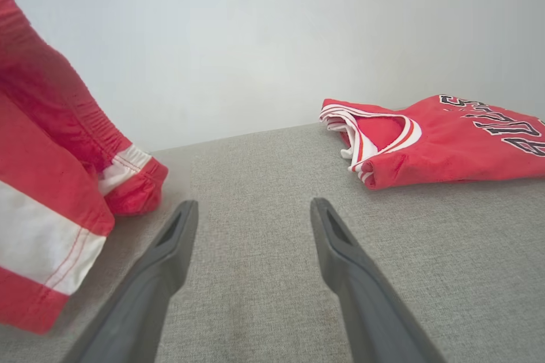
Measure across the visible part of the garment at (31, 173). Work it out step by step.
Real span ≈ 17.1 cm
Opposite edges: (31, 26), (31, 331)
Span in the image = 331 − 26 = 305 px
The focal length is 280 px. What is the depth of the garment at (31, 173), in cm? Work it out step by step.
Distance from the camera = focal length × real span ÷ span in the image = 280 × 17.1 ÷ 305 = 15.7 cm
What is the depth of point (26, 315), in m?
0.16
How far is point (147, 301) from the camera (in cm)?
7.0
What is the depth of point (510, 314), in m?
0.15
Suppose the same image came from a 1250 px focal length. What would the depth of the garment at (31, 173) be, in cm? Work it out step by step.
Distance from the camera = focal length × real span ÷ span in the image = 1250 × 17.1 ÷ 305 = 70.1 cm
